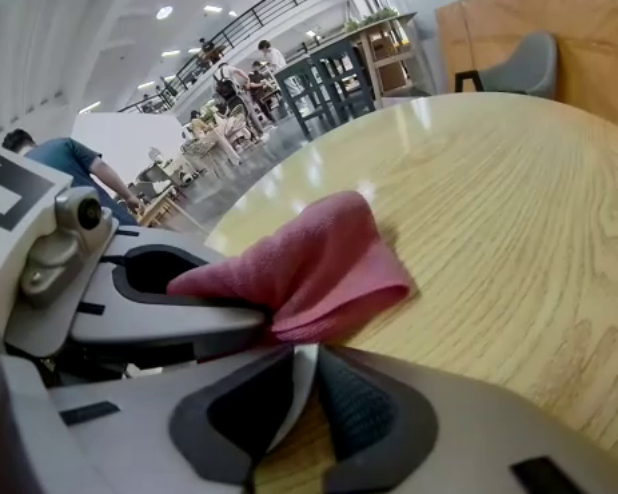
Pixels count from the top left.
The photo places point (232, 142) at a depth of 116.0 inches.
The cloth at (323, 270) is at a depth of 4.7 inches.
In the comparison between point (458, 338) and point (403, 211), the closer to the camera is point (458, 338).
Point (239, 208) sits 11.8 inches from the camera.
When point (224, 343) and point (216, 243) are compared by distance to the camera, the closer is point (224, 343).
